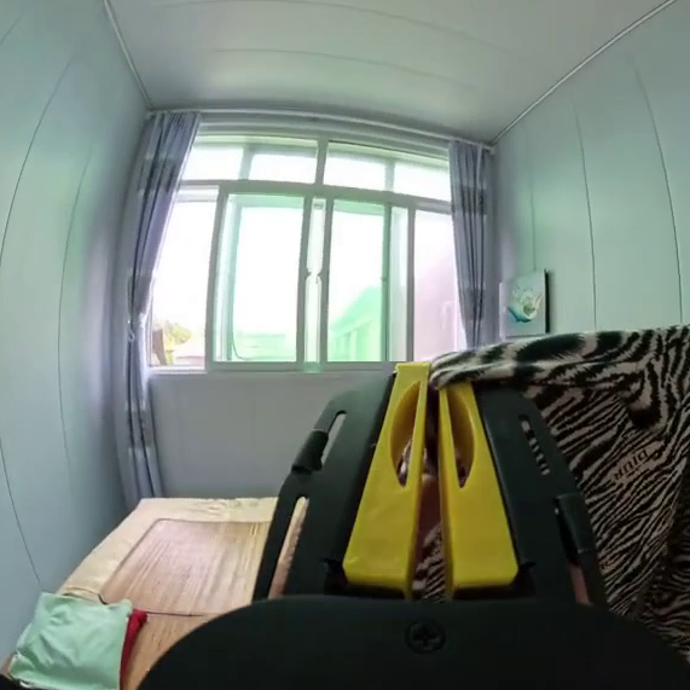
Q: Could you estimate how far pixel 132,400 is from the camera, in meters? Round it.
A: 2.40 m
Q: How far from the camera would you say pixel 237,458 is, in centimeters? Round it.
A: 255 cm
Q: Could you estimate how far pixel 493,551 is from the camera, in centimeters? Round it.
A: 6 cm
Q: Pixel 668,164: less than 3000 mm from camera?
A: Yes
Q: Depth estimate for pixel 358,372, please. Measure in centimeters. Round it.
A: 268 cm
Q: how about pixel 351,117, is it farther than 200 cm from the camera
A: Yes
